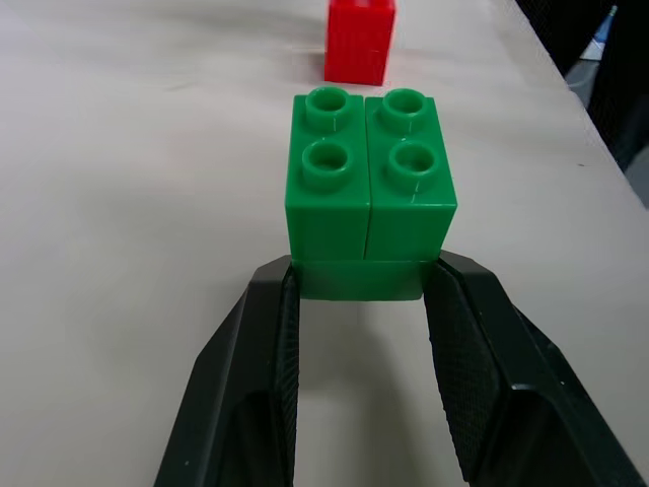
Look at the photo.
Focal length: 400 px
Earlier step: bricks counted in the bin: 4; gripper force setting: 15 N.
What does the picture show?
A black two-fingered gripper holds green toy bricks above a white surface, with a red block further back.
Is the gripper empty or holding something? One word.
Holding
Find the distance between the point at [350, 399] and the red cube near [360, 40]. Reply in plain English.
Going straight from the point at [350, 399] to the red cube near [360, 40] covers 159 mm.
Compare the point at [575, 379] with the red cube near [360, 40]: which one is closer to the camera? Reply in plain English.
Between the red cube near [360, 40] and the point at [575, 379], the nearer to the camera turns out to be the point at [575, 379].
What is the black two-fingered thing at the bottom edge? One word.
Gripper
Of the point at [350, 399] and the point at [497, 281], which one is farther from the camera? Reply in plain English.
Of the point at [497, 281] and the point at [350, 399], the more remote from the camera is the point at [350, 399].
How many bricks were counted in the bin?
4 bricks
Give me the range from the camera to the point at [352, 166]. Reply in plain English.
The camera's distance to the point at [352, 166] comes out to 79 mm.
